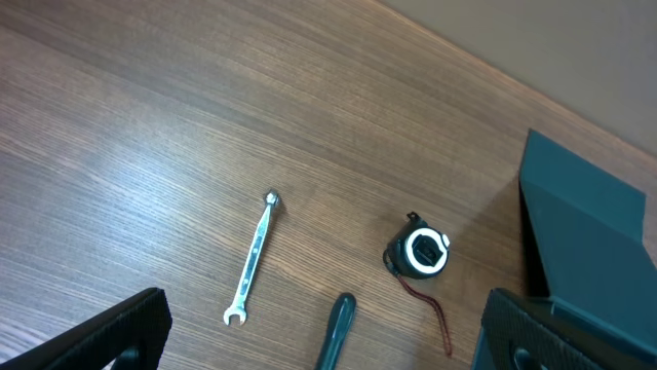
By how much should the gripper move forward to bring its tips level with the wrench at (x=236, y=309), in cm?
15 centimeters

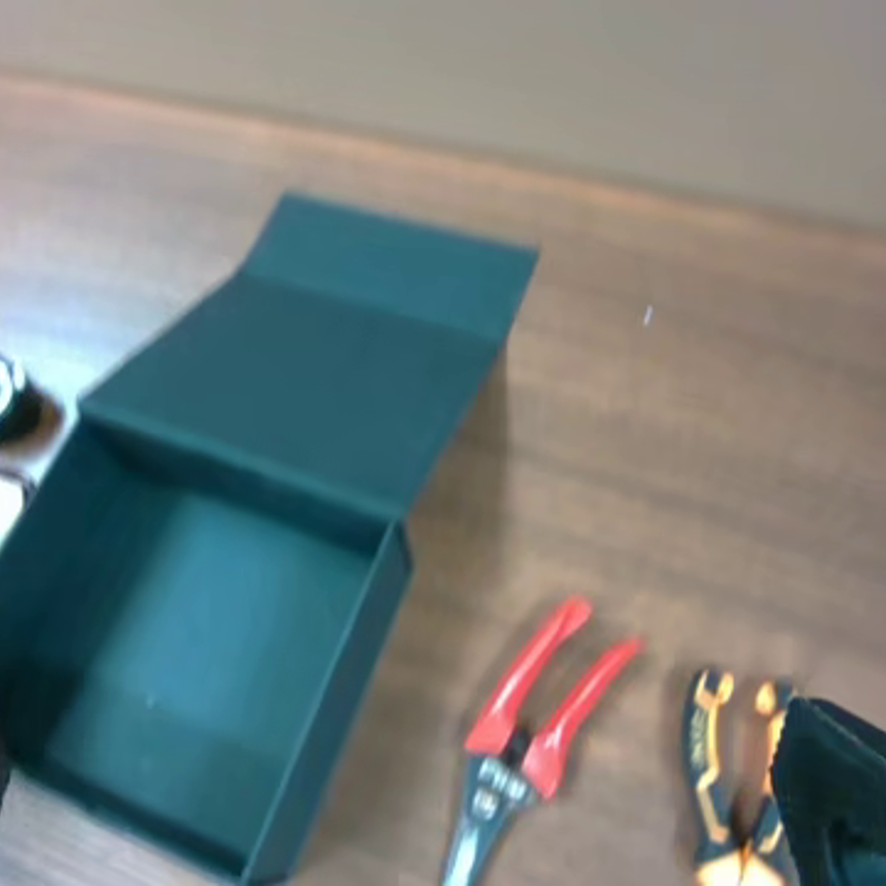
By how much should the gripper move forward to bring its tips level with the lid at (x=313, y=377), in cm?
39 centimeters

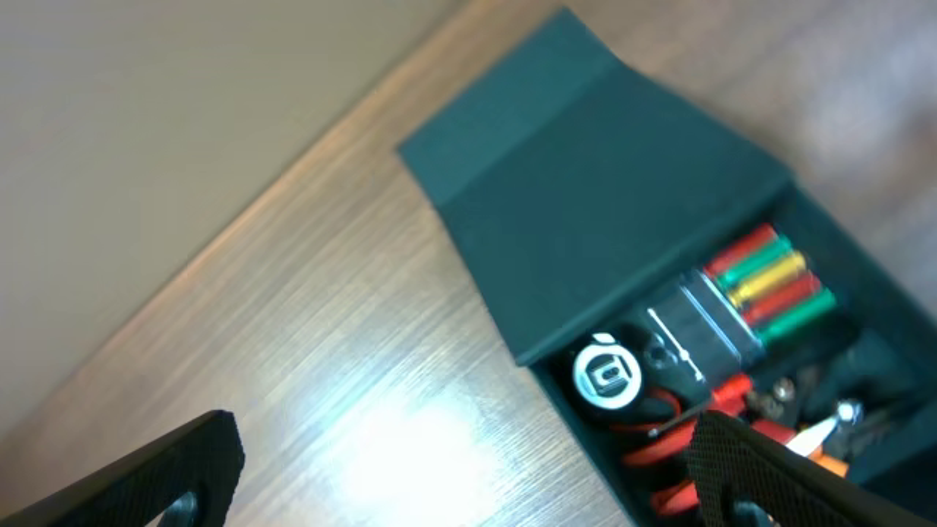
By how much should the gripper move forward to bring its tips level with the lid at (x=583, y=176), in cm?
28 centimeters

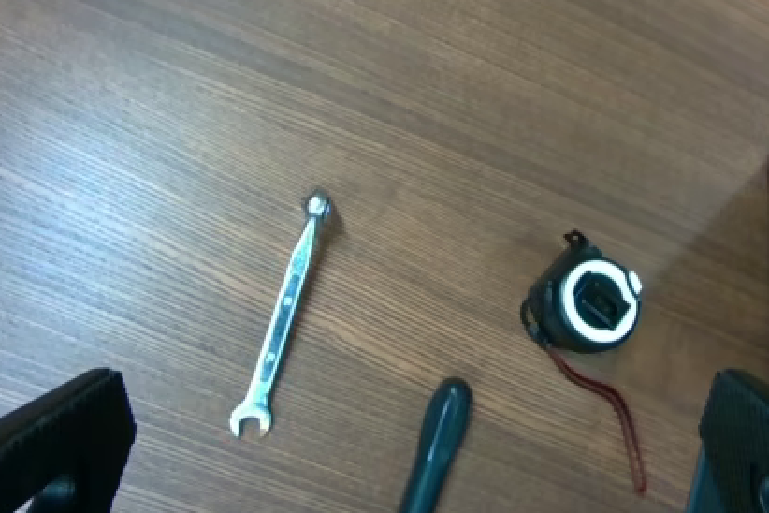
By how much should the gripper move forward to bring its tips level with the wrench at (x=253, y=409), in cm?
15 centimeters

